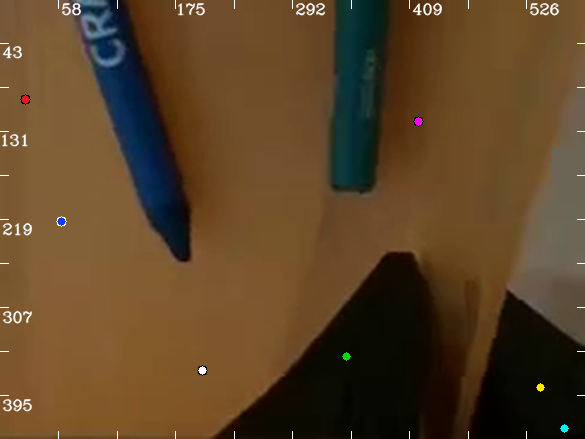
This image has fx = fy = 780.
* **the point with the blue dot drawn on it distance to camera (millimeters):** 129
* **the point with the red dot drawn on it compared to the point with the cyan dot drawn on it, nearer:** point with the cyan dot drawn on it
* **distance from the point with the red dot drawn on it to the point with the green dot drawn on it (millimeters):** 70
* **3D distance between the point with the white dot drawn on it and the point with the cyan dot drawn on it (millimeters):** 90
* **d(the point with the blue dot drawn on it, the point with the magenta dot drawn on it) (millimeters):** 60
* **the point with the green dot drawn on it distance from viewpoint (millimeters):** 75
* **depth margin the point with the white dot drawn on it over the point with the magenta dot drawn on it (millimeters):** 27
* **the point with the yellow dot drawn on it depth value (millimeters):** 67
